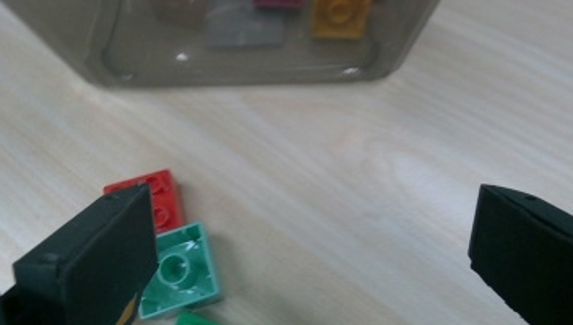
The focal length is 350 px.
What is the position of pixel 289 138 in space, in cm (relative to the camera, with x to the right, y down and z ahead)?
(0.2, -1.3, 19.7)

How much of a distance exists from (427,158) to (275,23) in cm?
12.6

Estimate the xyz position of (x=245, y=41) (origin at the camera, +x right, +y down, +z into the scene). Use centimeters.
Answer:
(-2.5, -7.6, 22.3)

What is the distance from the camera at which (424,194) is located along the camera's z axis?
18.3 cm

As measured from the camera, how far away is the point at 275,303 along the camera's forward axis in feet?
0.523

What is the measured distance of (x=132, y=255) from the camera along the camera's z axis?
75mm

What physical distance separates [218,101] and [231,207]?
0.066 meters

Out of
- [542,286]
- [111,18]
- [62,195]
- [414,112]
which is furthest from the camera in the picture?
[414,112]

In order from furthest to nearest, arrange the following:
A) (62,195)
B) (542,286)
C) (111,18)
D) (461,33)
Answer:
1. (461,33)
2. (62,195)
3. (111,18)
4. (542,286)

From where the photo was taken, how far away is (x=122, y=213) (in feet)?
0.237

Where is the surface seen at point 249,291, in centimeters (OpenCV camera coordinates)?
(-1.7, 6.0, 16.1)

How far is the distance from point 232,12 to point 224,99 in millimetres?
67

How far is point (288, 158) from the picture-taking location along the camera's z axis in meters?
0.191

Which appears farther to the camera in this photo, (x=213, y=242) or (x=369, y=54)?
(x=369, y=54)

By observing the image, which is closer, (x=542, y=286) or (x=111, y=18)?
(x=542, y=286)

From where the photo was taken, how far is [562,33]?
23.2 cm

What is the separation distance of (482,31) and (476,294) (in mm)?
167

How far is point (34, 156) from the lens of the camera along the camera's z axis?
0.192 m

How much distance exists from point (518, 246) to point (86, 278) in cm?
8.7

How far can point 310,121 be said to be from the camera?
0.202m

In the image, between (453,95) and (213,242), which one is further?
(453,95)

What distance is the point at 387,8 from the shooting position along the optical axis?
0.161 meters

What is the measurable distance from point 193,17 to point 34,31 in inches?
3.33
